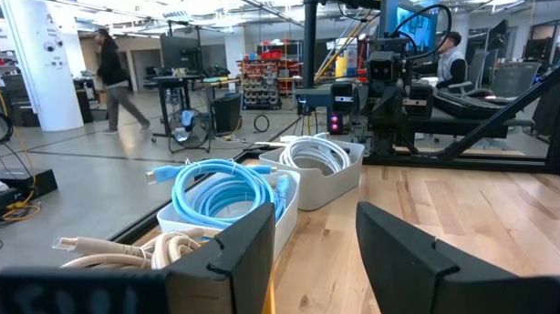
How far does pixel (217, 58) lie from the point of view of this shot? Use feet.
Answer: 14.3 feet.
What distance is pixel (366, 86) from the camera at? Use feet.
Answer: 1.7 feet.
How much farther from the viewer is pixel (124, 157) than pixel (34, 217)? Use feet.
Answer: 3.0 feet.
How far from the camera would you say pixel (294, 39) is? Use feet.
Answer: 13.7 feet.
Can you tell how far pixel (502, 233) is from the camera? Use feet.
Answer: 1.1 feet.
